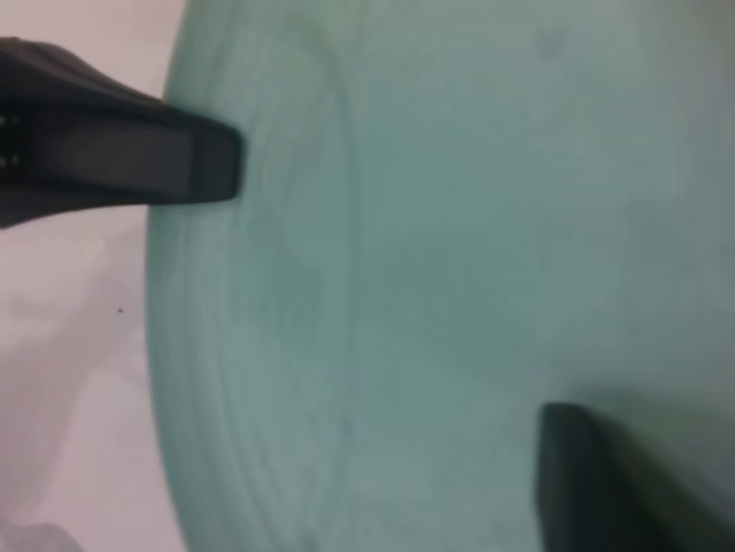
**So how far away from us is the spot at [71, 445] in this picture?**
The camera is 0.421 m from the spot at [71, 445].

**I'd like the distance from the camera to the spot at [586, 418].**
Maybe 0.117 m.

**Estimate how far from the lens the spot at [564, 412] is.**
Maybe 0.119 m.

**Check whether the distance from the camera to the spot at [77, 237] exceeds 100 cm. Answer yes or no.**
no

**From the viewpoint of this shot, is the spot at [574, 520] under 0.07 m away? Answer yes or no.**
no

